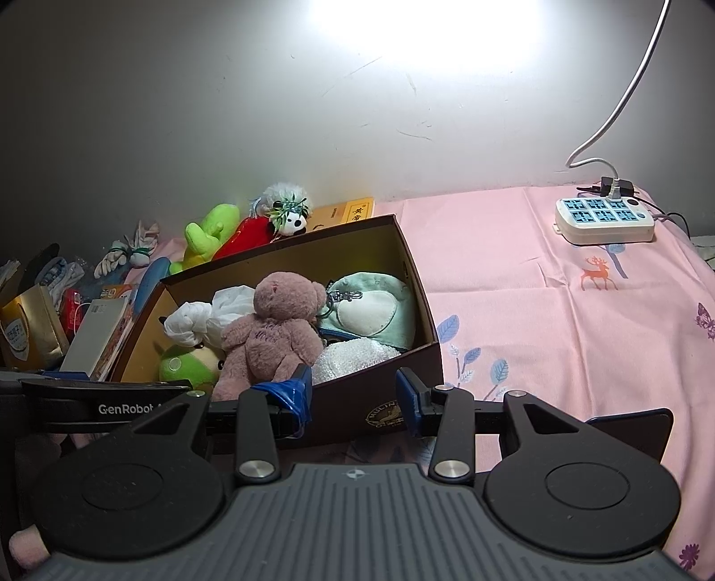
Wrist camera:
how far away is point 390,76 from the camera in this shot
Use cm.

Approx. 48.9 cm.

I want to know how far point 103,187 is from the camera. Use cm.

Approx. 69.1 cm.

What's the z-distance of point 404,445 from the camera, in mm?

Approx. 279 mm.

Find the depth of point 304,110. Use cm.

Approx. 54.7 cm.

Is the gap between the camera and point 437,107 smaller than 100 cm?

Yes.

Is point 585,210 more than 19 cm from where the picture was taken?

Yes.

